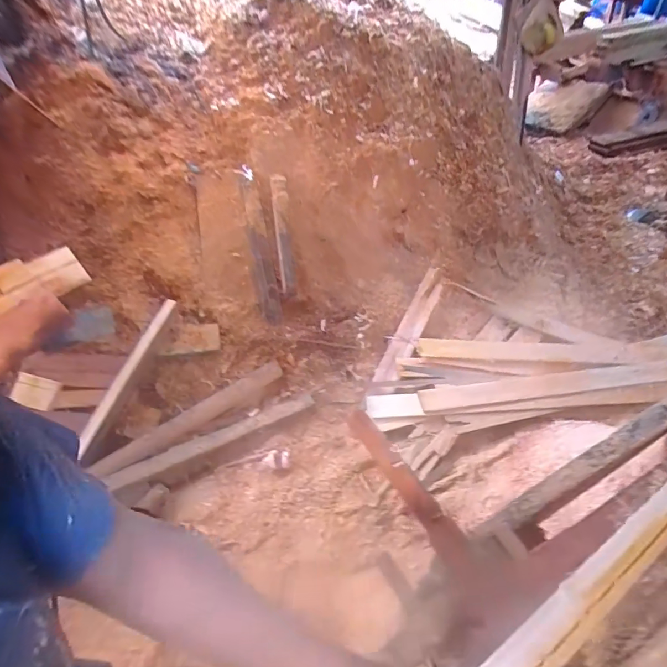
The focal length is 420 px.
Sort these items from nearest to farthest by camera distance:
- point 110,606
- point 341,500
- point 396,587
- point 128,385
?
point 110,606
point 396,587
point 341,500
point 128,385

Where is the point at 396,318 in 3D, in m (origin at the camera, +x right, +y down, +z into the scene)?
(0.277, -0.064, 1.843)

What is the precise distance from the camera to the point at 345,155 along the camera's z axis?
1886 mm

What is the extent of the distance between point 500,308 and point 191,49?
1960 mm

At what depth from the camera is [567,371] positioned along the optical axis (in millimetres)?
1672

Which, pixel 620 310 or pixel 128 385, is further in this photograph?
pixel 620 310

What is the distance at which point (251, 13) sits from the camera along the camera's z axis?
6.790ft

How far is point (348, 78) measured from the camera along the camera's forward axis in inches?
78.02

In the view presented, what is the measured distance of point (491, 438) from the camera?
150.8 cm

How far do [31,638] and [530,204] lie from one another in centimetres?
236.0

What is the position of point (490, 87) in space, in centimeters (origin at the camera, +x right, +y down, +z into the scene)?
(81.9, -127.9, 219.2)

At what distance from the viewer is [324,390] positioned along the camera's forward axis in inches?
66.12

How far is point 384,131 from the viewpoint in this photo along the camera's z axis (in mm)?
1943

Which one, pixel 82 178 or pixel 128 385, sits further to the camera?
pixel 82 178

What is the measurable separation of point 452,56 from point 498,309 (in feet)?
4.341

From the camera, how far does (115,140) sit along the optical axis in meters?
1.902

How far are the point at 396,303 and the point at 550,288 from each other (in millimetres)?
818

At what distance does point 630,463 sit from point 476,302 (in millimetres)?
960

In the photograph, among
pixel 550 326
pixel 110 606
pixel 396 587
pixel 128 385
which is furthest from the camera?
pixel 550 326

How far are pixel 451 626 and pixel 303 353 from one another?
116.4 cm

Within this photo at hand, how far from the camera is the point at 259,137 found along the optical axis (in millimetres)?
1918

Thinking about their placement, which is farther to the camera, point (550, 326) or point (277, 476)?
point (550, 326)

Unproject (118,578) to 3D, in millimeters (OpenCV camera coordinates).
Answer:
(-190, 217, 372)
